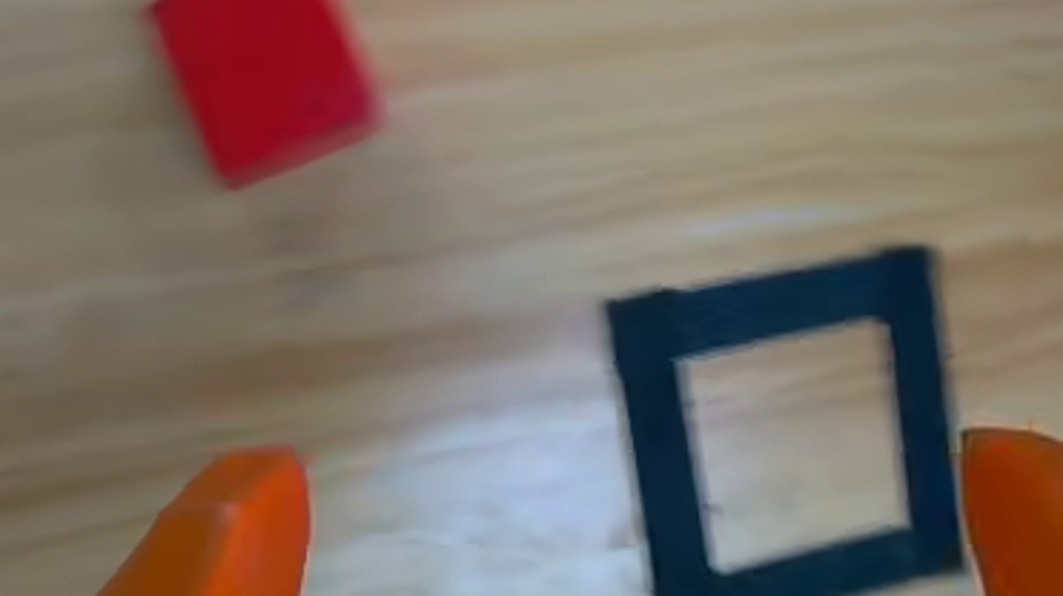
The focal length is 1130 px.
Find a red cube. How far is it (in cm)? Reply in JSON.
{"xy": [267, 64], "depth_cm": 24.6}
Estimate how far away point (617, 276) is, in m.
0.311
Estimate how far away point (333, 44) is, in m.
0.249
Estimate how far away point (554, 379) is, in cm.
31.0
